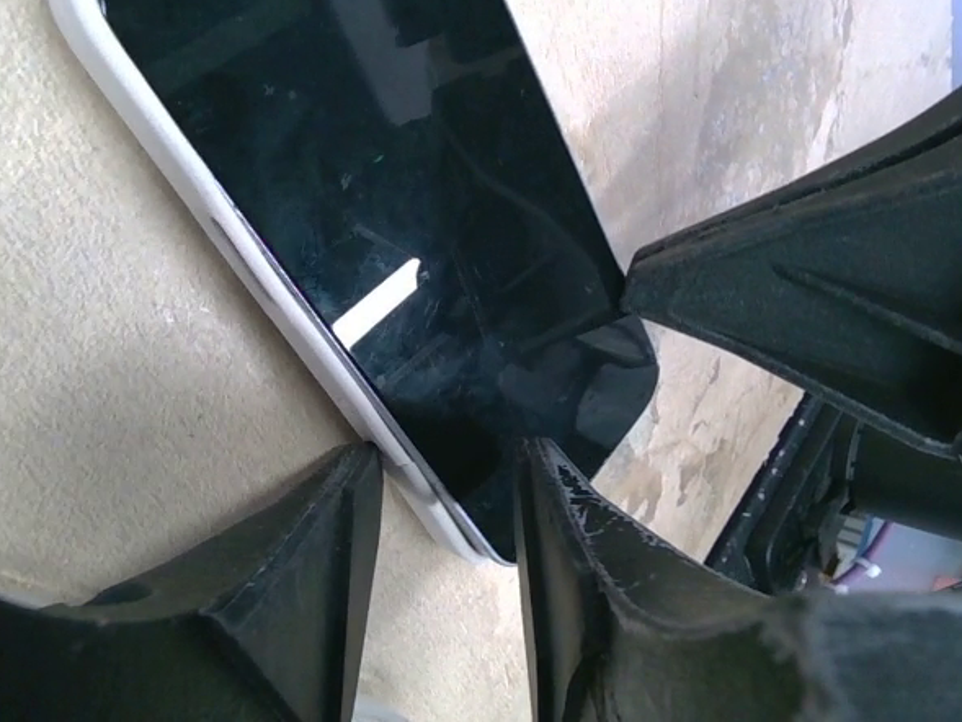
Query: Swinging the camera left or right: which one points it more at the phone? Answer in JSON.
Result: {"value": "left"}
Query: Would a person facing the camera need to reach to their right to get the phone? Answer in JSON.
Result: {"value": "yes"}
